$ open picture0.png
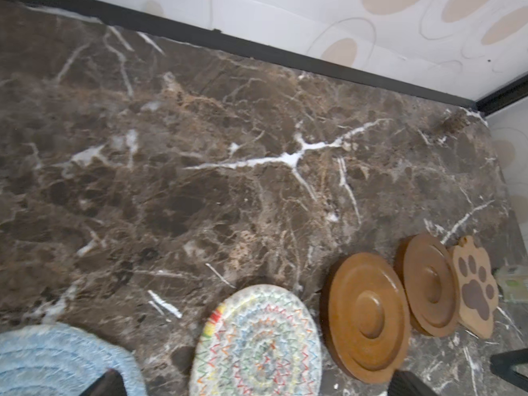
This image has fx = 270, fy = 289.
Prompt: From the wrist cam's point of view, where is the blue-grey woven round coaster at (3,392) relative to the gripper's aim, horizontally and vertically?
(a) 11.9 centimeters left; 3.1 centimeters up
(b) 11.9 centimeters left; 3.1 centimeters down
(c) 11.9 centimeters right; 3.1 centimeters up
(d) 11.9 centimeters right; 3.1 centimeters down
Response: (b)

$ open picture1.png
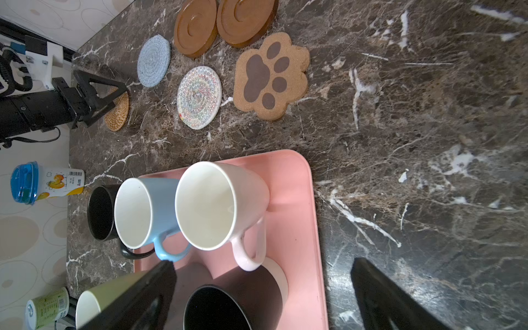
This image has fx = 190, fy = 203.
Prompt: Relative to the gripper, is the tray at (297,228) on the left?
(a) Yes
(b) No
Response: (b)

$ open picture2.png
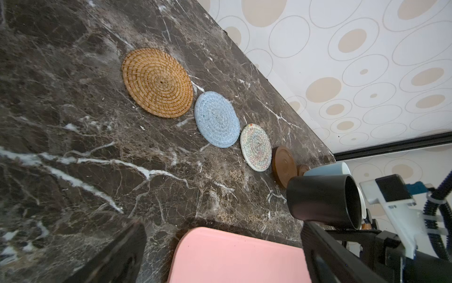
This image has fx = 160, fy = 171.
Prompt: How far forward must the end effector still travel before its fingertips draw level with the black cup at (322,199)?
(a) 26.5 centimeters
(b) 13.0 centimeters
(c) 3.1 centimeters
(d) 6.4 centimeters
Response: (b)

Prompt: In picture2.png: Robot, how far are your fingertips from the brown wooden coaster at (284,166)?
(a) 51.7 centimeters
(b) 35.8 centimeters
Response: (b)

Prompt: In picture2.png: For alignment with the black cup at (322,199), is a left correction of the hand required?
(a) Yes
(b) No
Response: (b)

